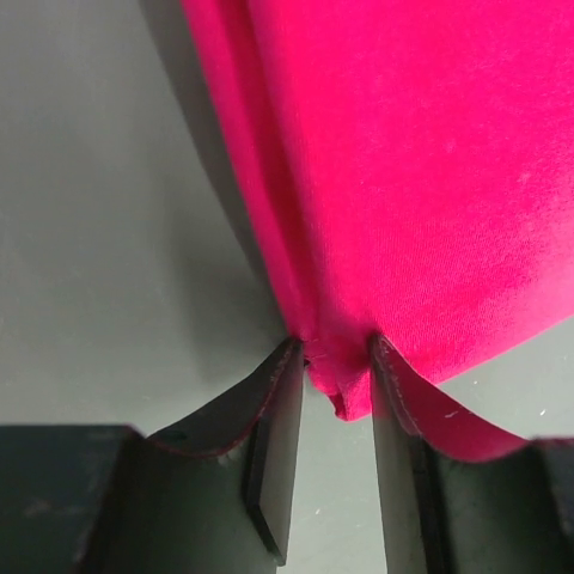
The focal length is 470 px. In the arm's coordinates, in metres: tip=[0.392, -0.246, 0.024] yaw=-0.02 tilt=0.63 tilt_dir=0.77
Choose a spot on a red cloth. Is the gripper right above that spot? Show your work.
Red cloth: at (462, 170)
Going straight down, the gripper lands at: (334, 347)
Offset right in the picture ≈ 0.043 m
Offset up in the picture ≈ 0.052 m
Picture right, in the arm's axes = (cos(yaw), sin(yaw)) = (cos(-0.02), sin(-0.02)) = (1.000, -0.020)
Picture up, in the arm's axes = (-sin(yaw), cos(yaw)) = (0.020, 1.000)
Move = offset right × picture right + offset up × picture up = 0.043 × (1.000, -0.020) + 0.052 × (0.020, 1.000) = (0.044, 0.051) m
Goal = tip + move = (0.392, -0.246) + (0.044, 0.051) = (0.436, -0.195) m
Length of the move = √(0.044² + 0.051²) = 0.067 m
Lined up (within 0.02 m)? 0.067 ≥ 0.02, so no
